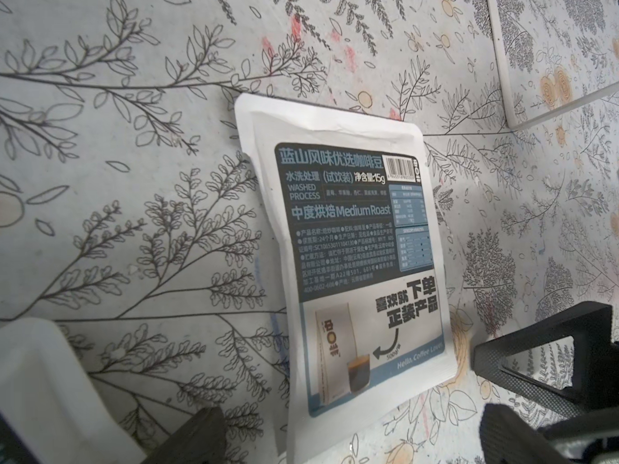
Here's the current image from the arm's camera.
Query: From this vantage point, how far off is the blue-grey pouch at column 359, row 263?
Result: 0.121 m
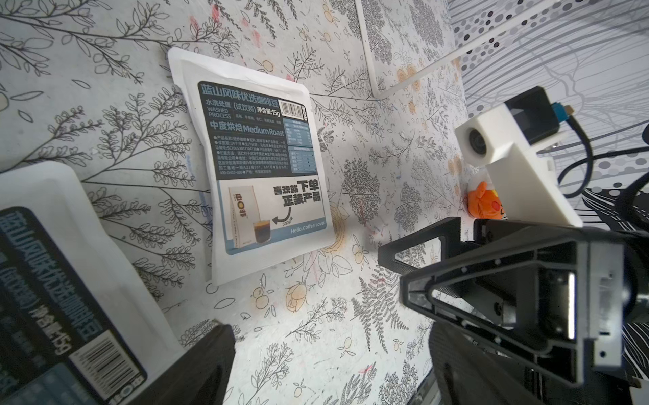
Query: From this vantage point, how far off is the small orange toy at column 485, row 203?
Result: 0.410 m
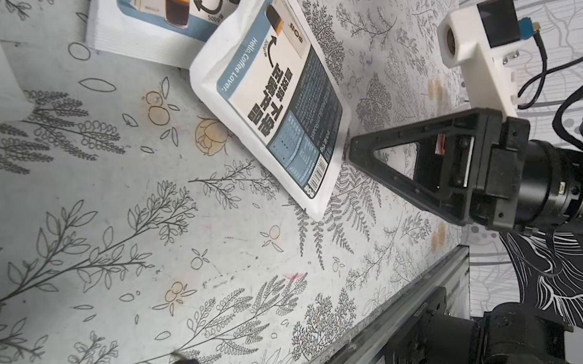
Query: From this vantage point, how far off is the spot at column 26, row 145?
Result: 0.121 m
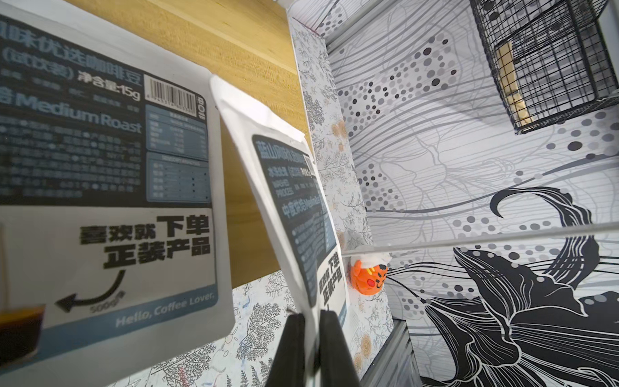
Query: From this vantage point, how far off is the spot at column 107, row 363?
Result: 0.073 m
